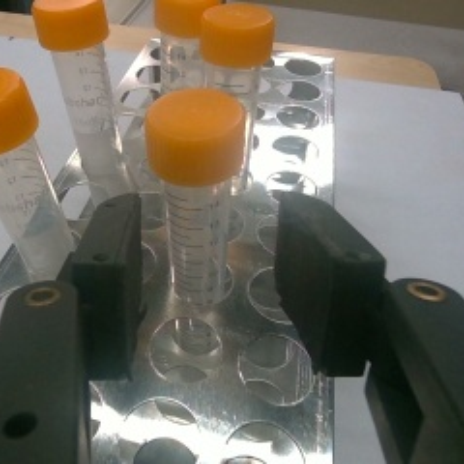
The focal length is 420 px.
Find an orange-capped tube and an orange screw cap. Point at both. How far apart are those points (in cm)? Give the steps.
Orange-capped tube: at (196, 118), depth: about 8.3 cm
Orange screw cap: at (70, 20), depth: about 11.6 cm
Offset across the image: about 5.0 cm
Depth offset = 11.6 - 8.3 = 3.3 cm
Distance = sqrt(offset across the image^2 + depth offset^2) = sqrt(5.0^2 + 3.3^2) = 6.0 cm
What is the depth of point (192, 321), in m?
0.115
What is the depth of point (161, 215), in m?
0.142
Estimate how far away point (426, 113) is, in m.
0.322
